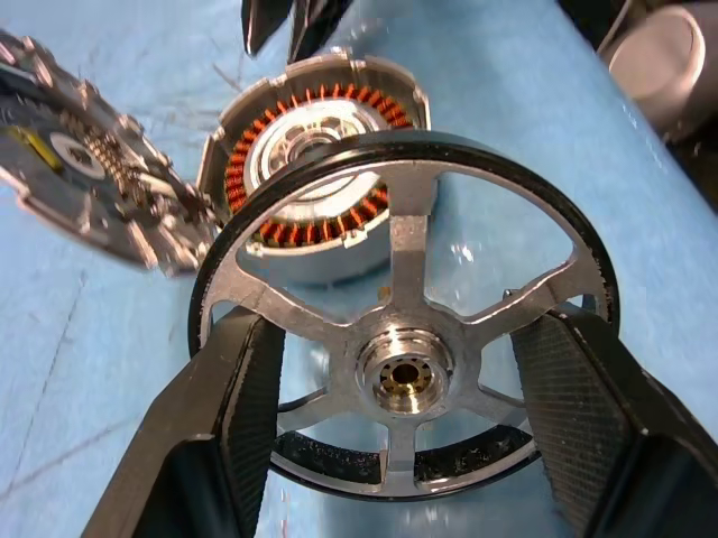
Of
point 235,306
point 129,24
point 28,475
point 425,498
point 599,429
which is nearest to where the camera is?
point 599,429

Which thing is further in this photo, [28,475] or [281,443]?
[28,475]

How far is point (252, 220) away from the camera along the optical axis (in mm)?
79

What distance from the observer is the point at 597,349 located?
0.235ft

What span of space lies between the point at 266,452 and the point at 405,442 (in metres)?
0.035

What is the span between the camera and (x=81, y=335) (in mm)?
186

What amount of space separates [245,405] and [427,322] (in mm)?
38

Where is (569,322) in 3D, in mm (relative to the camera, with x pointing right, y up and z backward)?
(37, -9, -78)

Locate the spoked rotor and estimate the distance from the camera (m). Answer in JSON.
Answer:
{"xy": [404, 335], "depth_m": 0.087}

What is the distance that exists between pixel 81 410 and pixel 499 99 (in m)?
0.215

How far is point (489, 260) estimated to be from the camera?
0.158 m

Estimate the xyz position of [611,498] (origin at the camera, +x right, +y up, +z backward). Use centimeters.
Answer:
(3.7, -3.3, -6.4)

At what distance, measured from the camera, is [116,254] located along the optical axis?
9.6cm

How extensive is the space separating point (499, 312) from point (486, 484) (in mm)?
48

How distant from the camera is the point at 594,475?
0.067m

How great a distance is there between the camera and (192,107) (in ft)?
0.773

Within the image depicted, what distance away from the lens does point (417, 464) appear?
0.110 meters

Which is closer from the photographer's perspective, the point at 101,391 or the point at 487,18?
the point at 101,391
